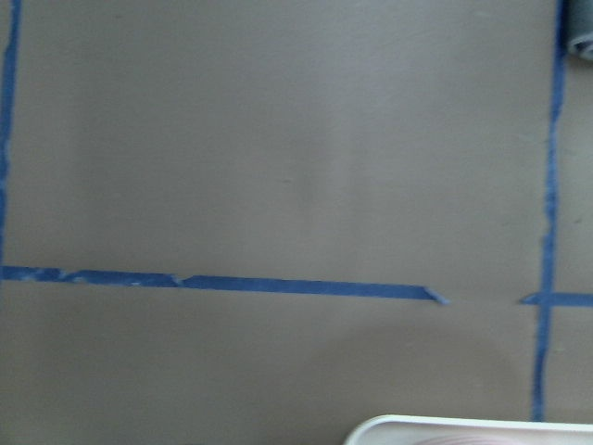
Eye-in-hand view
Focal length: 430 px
- what is distance of the spot at pixel x=51, y=93 to the camera
a. 0.056 m
b. 0.098 m
c. 0.174 m
d. 0.307 m
- d.
- Estimate depth: the spot at pixel x=220, y=378.
a. 0.309 m
b. 0.167 m
- a.
- Could you estimate how far the spot at pixel x=323, y=72 is from the camera?
a. 0.163 m
b. 0.044 m
c. 0.085 m
d. 0.315 m
- d.
- What depth would a depth sensor at the camera report for the spot at pixel x=367, y=86?
a. 0.316 m
b. 0.632 m
- a.
- How far is it from the spot at pixel x=51, y=93 over to the spot at pixel x=3, y=81?
a. 0.035 m
b. 0.017 m
c. 0.004 m
d. 0.008 m
- a.
- Would you say the spot at pixel x=3, y=81 sits under 0.16 m away from the camera?
a. Yes
b. No
- b.
- The spot at pixel x=47, y=307 to the spot at pixel x=418, y=222, how far?
a. 0.274 m
b. 0.177 m
c. 0.651 m
d. 0.422 m
- a.
